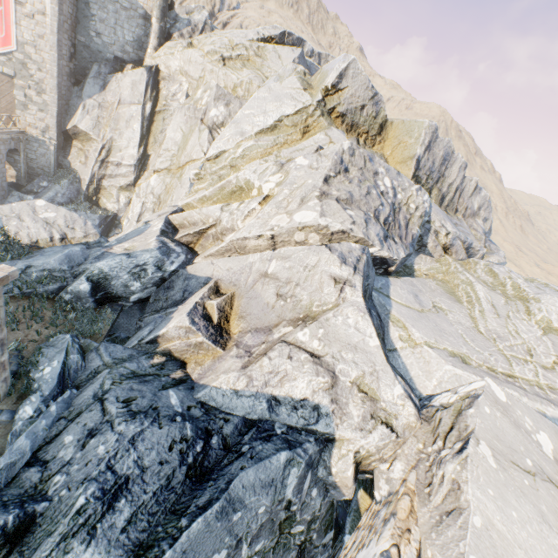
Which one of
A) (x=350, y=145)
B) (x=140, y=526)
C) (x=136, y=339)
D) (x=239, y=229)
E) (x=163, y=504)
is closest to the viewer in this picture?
(x=140, y=526)

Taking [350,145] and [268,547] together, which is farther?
[350,145]

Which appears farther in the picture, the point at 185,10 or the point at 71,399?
the point at 185,10

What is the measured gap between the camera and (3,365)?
564 centimetres

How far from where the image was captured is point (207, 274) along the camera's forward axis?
9.23 meters

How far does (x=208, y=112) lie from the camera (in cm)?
1995

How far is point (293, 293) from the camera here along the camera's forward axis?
24.1 feet

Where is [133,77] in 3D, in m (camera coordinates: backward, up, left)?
(-24.38, 17.63, 12.68)

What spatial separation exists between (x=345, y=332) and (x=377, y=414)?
1.67 metres

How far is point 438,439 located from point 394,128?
65.6ft

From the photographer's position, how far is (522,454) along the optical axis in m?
3.96

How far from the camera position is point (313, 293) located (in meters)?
7.05

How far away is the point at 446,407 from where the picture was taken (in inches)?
187

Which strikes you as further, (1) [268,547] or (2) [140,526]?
(1) [268,547]

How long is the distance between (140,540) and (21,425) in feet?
12.3

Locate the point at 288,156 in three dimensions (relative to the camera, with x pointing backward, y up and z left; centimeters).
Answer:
(-1602, 703, -53)

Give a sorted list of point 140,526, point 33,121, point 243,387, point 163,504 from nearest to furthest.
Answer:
point 140,526 < point 163,504 < point 243,387 < point 33,121

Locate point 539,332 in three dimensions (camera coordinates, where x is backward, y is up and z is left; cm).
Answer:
(-886, -170, -826)

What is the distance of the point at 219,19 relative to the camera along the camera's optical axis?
51.0 meters

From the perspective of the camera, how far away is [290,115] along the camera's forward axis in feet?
55.8

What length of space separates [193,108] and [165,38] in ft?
37.0

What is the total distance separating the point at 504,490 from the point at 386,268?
868cm

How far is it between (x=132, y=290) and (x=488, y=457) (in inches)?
386
